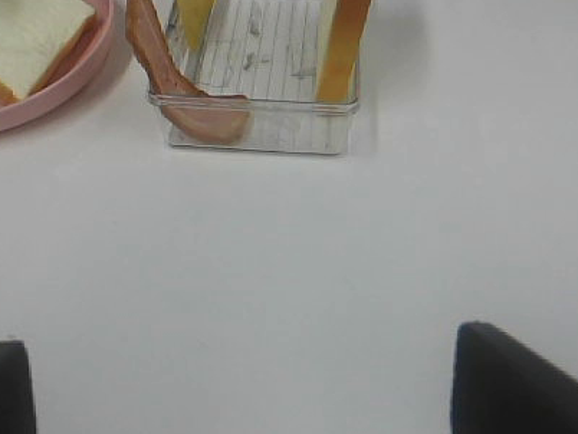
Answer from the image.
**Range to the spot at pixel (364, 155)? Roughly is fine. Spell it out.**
forty-eight centimetres

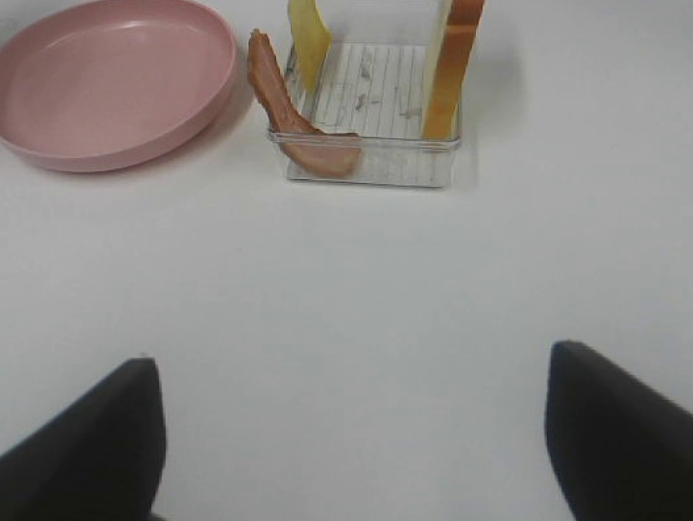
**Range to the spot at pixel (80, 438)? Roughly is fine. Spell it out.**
nine centimetres

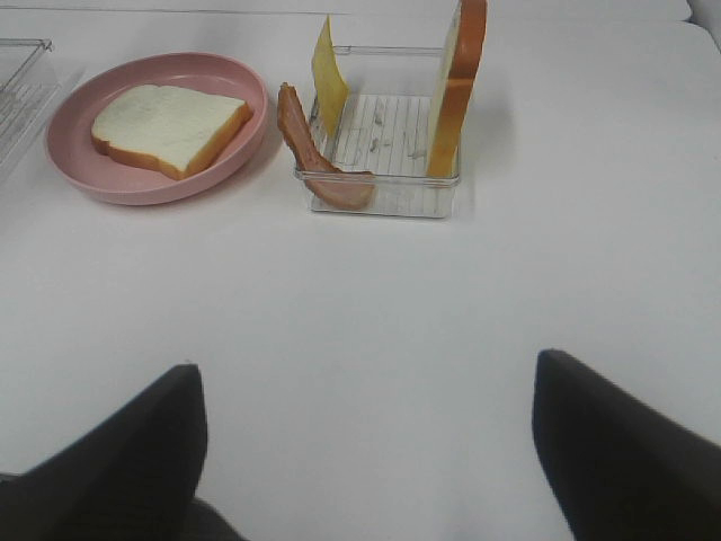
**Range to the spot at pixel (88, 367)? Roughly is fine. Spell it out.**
forty centimetres

